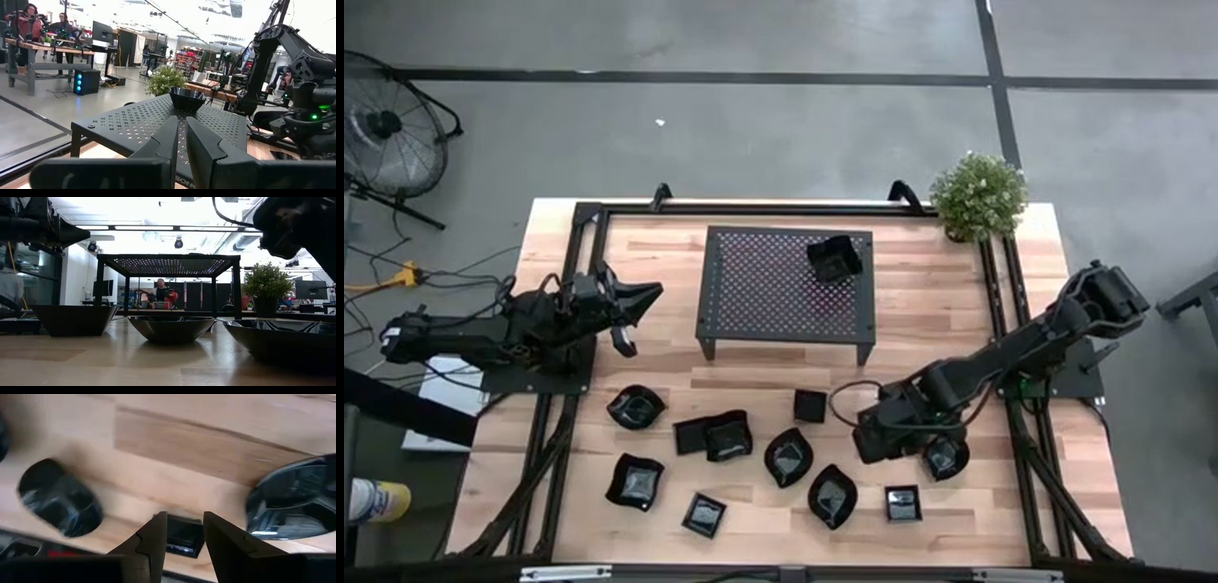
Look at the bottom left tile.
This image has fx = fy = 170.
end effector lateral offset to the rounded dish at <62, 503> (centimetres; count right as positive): -12.1
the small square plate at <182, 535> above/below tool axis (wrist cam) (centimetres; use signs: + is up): -6.7
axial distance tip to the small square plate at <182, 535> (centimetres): 7.3
